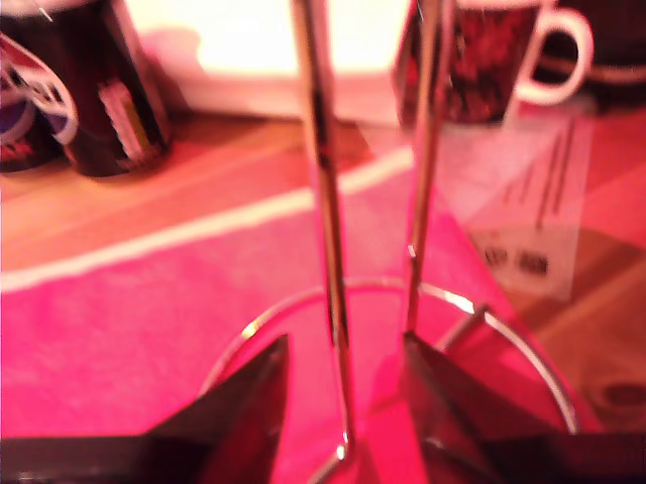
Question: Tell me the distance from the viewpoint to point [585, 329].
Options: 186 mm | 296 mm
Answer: 186 mm

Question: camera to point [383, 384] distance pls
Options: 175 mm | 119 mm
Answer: 175 mm

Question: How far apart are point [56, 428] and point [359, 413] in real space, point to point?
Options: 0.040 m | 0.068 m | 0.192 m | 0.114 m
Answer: 0.114 m

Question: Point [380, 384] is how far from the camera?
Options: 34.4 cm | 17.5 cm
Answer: 17.5 cm

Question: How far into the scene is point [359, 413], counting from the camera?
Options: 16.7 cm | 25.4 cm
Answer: 16.7 cm

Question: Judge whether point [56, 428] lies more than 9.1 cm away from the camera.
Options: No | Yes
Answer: Yes

